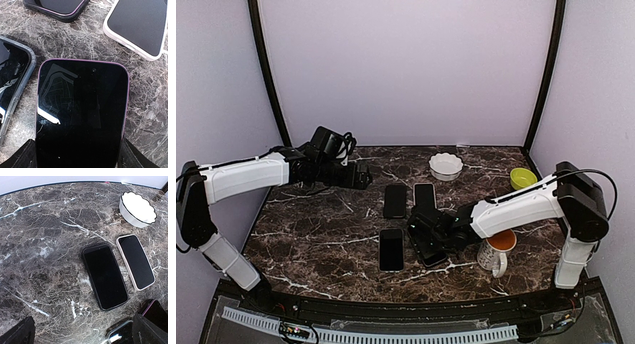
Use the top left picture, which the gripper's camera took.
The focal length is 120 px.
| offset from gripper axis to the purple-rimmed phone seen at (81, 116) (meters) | right by 0.00; up by 0.03 |
